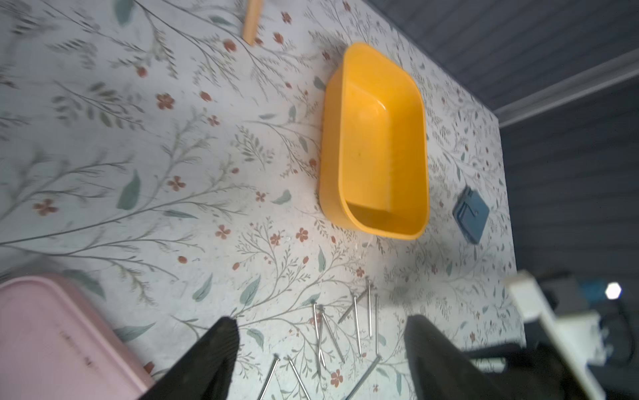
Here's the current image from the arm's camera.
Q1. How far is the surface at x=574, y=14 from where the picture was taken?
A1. about 459 millimetres

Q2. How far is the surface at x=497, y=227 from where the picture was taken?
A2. about 579 millimetres

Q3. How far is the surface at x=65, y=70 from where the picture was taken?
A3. about 189 millimetres

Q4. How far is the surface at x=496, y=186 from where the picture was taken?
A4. about 618 millimetres

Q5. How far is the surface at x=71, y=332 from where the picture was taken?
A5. about 160 millimetres

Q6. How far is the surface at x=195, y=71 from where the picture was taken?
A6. about 246 millimetres

